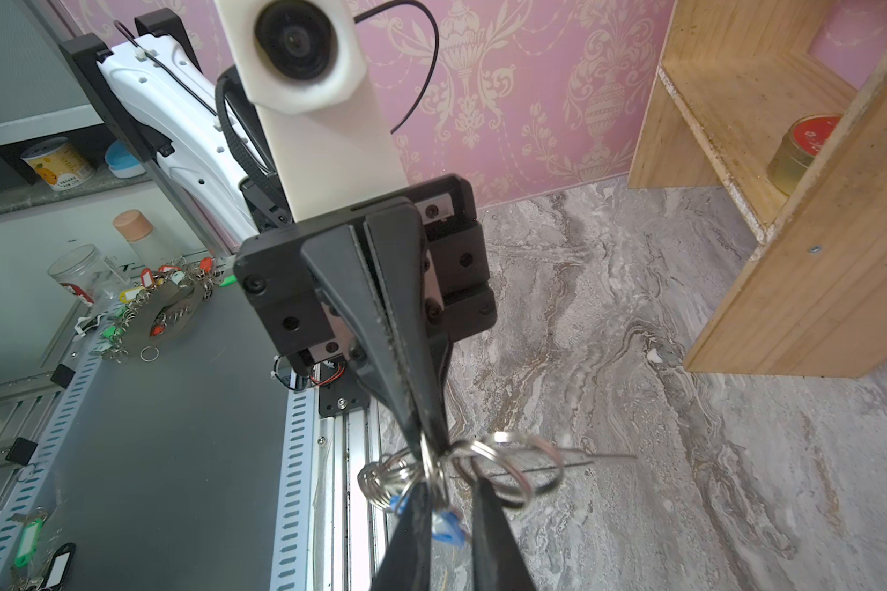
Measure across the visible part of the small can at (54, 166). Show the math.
Real span ≈ 7.3 cm
Opposite edges: (42, 177), (74, 149)
Span in pixels = √((74 - 42)² + (177 - 149)²) = 43 px
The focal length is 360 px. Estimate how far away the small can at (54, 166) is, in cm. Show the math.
Distance = focal length · real span / span in pixels = 360 · 7.3 / 43 = 61.1 cm
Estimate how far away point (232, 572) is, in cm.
40.2
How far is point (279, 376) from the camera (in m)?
0.55
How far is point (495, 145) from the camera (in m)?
0.73
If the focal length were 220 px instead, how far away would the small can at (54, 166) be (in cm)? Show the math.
Distance = focal length · real span / span in pixels = 220 · 7.3 / 43 = 37.3 cm
